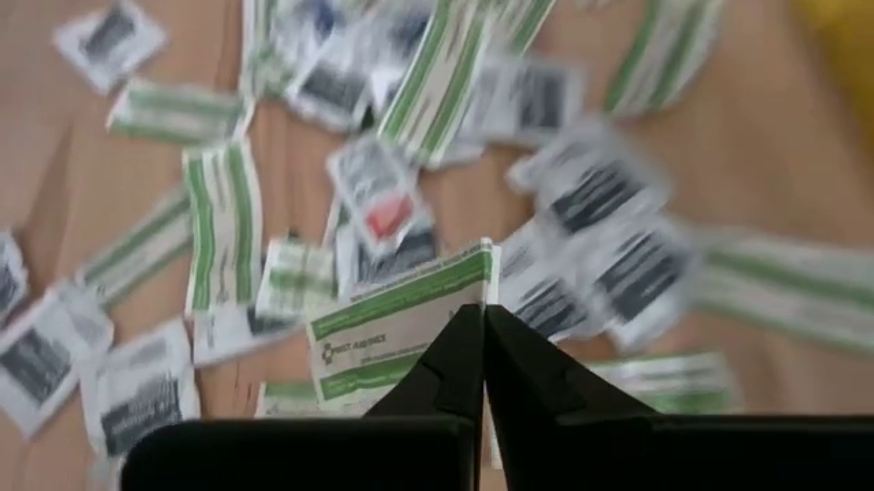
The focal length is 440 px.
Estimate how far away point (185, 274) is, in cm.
20.7
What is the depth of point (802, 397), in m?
0.152
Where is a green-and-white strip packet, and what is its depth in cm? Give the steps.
Pixel: (153, 244)
Opposite edges: (92, 292), (189, 211)
Apparent size = sqrt((189 - 92)^2 + (292 - 211)^2) = 126 px
Actual size ≈ 6.0 cm
Distance from the camera = focal length * actual size / apparent size = 440 * 6.0 / 126 = 21.0 cm
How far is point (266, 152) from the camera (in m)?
0.224
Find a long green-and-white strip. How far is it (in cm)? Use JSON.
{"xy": [426, 111], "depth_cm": 21.1}
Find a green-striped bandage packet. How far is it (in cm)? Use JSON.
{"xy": [220, 175], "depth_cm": 22.1}
